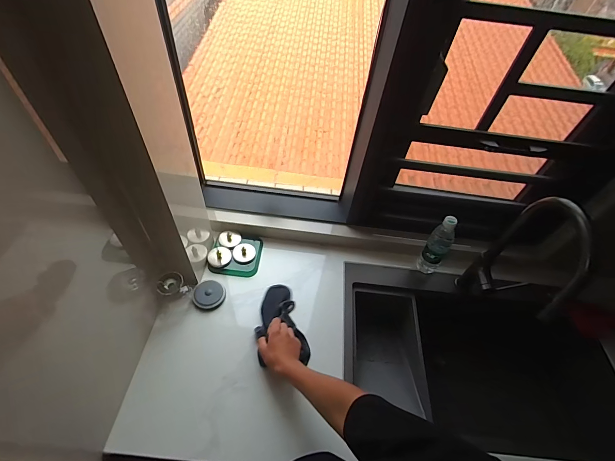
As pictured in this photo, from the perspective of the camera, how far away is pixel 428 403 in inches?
30.95

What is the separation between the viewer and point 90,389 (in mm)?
701

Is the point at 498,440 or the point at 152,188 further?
the point at 498,440

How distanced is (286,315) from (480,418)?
713mm

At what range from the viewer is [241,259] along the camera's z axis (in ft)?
3.111

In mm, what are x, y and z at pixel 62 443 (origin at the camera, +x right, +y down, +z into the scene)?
(-485, 422, 623)

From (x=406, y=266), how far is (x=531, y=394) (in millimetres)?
489

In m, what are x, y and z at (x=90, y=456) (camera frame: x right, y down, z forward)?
(-0.431, 0.449, 0.627)

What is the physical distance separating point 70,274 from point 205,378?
50.2 cm

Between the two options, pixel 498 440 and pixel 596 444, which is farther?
pixel 498 440

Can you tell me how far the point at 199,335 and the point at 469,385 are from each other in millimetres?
861

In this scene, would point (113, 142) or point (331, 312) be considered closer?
point (113, 142)

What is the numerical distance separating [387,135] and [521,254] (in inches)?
25.21

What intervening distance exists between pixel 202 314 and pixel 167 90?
0.548 metres

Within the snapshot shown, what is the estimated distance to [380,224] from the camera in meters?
1.029

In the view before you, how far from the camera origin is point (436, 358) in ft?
3.547

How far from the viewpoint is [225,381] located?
754mm

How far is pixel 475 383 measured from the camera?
1.009 metres

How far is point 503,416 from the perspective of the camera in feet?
3.099

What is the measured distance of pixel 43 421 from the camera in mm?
631

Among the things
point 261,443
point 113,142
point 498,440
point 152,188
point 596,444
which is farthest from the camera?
point 498,440

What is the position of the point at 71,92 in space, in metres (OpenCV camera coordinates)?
(-0.331, -0.193, 0.442)

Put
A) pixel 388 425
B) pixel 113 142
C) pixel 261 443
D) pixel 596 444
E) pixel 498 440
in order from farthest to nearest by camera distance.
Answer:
1. pixel 498 440
2. pixel 596 444
3. pixel 261 443
4. pixel 113 142
5. pixel 388 425
